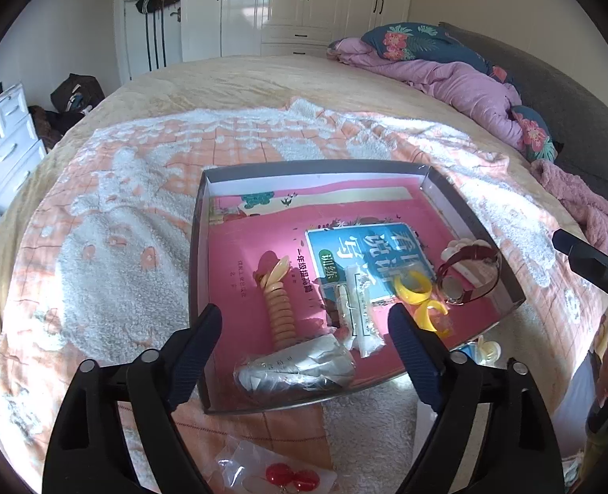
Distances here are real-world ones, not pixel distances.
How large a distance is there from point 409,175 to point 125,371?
35.3 cm

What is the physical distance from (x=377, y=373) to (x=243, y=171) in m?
0.23

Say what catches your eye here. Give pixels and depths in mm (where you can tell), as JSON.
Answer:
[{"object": "clear bag", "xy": [288, 477]}, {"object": "shallow grey tray", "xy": [468, 215], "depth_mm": 253}, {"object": "orange-and-white fleece blanket", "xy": [118, 238], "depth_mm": 208}, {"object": "blue panel", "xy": [367, 246], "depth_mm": 233}]

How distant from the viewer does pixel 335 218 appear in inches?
9.99

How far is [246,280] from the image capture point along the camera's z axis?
0.653ft

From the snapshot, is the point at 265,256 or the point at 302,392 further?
the point at 265,256

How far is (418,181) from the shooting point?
1.028 ft

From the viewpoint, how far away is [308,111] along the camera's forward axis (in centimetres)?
42.1

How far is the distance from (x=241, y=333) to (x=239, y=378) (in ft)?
0.16

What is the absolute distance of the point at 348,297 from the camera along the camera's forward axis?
0.578 ft

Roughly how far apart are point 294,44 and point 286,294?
104.28 inches

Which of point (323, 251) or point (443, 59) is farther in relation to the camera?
point (443, 59)

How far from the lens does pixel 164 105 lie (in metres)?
0.48

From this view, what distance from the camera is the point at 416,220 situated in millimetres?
272

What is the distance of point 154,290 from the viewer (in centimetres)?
18.3

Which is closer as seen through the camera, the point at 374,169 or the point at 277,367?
the point at 277,367

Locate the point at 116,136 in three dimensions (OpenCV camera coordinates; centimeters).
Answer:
(-39.6, -23.2, 35.9)

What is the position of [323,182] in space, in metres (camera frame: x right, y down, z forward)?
(0.023, -0.078, 0.284)
